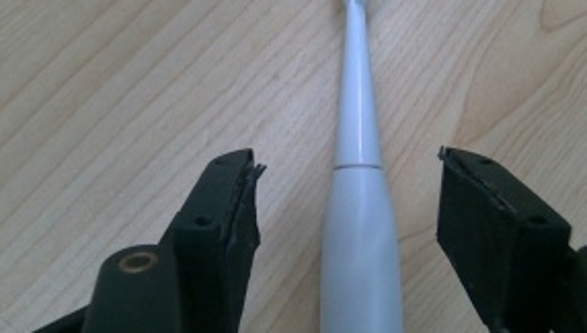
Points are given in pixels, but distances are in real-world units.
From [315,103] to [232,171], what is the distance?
0.076m

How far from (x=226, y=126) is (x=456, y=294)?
9.8cm

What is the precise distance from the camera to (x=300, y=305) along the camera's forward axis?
0.490 feet

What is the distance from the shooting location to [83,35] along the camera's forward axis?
6.57 inches

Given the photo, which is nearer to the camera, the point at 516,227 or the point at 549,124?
the point at 516,227

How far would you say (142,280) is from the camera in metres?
0.065

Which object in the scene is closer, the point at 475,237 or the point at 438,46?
the point at 475,237

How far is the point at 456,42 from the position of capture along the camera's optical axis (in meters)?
0.163

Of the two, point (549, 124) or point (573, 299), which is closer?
point (573, 299)

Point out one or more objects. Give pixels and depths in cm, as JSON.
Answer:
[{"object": "toothbrush", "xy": [360, 220], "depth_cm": 13.5}]

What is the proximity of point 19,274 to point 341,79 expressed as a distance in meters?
0.129

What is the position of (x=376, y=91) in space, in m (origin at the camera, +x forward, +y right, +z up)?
(0.161, 0.030, 0.027)

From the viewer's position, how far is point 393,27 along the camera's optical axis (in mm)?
165

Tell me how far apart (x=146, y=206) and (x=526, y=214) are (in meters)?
0.123

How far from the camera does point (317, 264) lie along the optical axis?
0.152 m

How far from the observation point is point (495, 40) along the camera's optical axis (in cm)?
16.3

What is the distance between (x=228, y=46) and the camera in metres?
0.165

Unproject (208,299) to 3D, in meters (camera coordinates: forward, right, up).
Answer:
(0.075, -0.014, -0.022)
